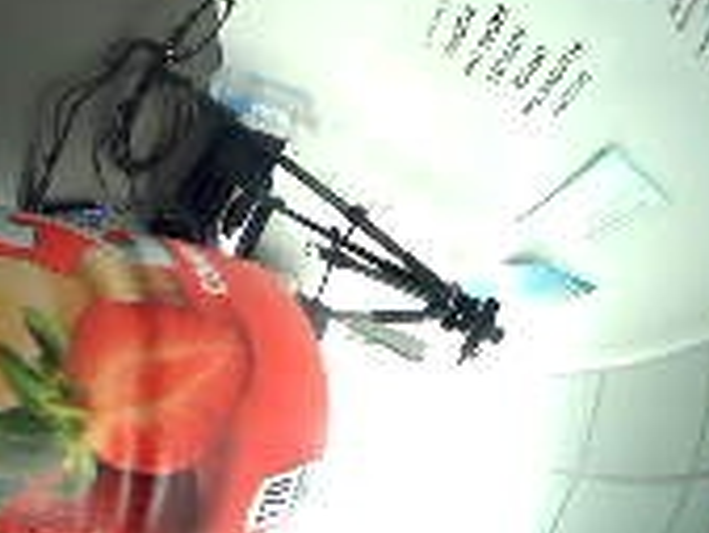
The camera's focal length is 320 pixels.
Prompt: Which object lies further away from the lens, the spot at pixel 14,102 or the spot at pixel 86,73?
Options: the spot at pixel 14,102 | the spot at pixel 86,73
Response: the spot at pixel 86,73

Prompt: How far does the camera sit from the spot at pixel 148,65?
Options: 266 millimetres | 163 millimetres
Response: 266 millimetres

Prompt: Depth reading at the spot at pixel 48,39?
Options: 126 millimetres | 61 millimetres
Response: 126 millimetres

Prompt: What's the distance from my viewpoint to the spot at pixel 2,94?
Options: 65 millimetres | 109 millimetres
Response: 109 millimetres

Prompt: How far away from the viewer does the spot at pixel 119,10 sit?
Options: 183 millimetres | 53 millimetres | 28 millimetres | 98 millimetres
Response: 183 millimetres

